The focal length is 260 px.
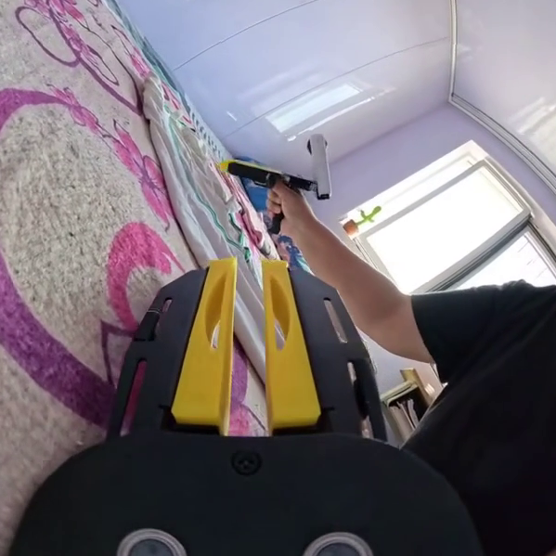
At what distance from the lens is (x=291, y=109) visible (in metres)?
2.071

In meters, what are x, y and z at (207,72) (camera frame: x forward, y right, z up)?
(1.542, -0.499, 1.526)

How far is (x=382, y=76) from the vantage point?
2031 mm

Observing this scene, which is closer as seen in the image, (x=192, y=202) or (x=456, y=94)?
(x=192, y=202)

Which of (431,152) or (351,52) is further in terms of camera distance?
(431,152)

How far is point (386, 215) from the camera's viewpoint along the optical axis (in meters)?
2.481

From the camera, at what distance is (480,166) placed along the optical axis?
88.08 inches

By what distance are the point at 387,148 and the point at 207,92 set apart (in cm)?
202.2

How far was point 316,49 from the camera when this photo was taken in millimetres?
1651

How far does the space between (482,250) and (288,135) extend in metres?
2.146

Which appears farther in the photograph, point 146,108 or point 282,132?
point 282,132

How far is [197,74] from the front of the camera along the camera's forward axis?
60.05 inches

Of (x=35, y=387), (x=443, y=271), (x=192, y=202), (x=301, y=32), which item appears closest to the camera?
(x=35, y=387)

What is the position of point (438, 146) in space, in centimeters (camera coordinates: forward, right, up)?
(243.8, 184.8, 144.2)

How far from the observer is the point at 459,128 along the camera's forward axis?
2403 mm

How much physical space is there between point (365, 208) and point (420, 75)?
1677 mm

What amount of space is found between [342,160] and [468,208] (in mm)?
1460

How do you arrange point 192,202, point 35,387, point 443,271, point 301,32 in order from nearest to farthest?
point 35,387
point 192,202
point 301,32
point 443,271

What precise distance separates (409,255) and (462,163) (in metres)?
1.332

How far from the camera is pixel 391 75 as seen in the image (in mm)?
2044

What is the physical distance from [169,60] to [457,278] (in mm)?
2931

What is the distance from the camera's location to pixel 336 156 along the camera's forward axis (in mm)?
2721

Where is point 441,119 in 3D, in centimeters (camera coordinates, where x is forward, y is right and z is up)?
(250.9, 204.7, 188.0)
